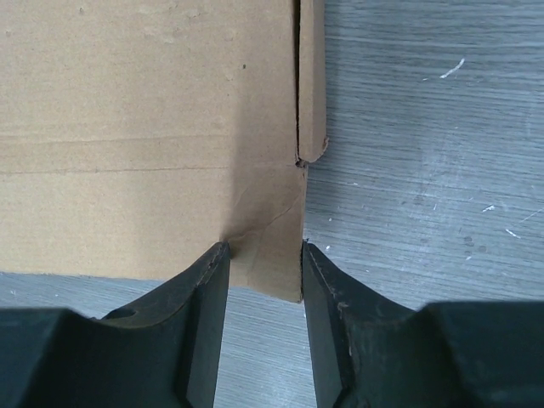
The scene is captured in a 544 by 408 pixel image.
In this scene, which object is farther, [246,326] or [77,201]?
[246,326]

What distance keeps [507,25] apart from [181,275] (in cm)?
17.6

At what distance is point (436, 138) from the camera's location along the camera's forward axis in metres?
0.169

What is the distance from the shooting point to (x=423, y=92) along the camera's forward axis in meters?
0.165

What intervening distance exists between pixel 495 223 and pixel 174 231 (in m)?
0.162

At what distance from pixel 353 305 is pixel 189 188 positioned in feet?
0.295

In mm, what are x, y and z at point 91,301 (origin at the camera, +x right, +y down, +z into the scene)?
(-137, 73, 257)

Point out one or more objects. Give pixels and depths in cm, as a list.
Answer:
- box [170, 127]: 13.8 cm

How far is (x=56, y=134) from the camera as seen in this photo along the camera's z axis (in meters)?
0.154

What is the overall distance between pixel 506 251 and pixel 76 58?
0.229 meters

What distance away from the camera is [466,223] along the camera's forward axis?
176 mm

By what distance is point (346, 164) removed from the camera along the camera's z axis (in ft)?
0.600

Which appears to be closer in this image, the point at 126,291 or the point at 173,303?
the point at 173,303

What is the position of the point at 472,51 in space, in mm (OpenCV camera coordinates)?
(96, -74, 155)

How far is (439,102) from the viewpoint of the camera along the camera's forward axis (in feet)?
0.538

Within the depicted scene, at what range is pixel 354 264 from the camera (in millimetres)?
197

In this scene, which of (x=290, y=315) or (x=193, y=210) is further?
(x=290, y=315)

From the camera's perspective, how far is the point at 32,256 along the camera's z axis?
0.177 m
